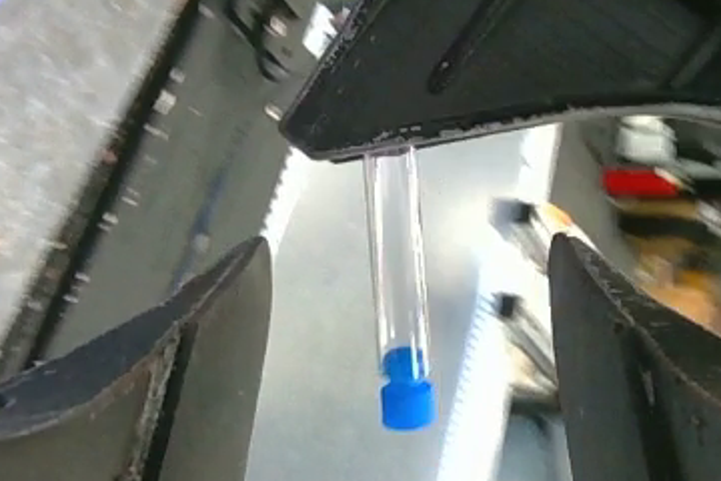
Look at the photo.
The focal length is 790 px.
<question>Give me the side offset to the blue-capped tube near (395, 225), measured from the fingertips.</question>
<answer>left by 3 mm</answer>
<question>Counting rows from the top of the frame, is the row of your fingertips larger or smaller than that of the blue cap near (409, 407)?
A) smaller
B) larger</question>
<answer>A)</answer>
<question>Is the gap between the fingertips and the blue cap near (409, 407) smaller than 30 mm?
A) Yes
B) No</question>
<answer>B)</answer>
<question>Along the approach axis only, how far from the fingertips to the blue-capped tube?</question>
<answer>20 mm</answer>
